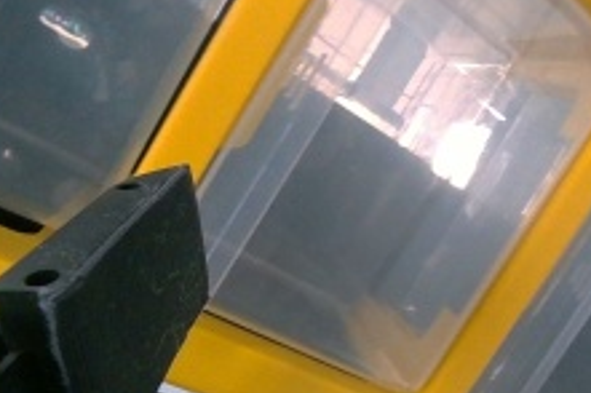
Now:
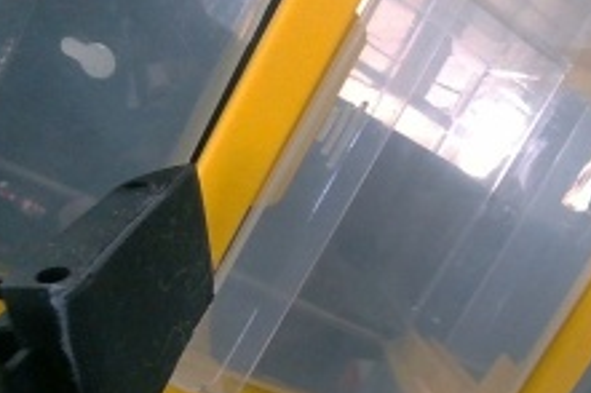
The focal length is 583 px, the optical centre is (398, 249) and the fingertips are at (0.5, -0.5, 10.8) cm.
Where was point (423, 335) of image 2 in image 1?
[372, 295]
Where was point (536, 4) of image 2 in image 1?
[491, 2]
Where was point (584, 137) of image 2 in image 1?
[521, 116]
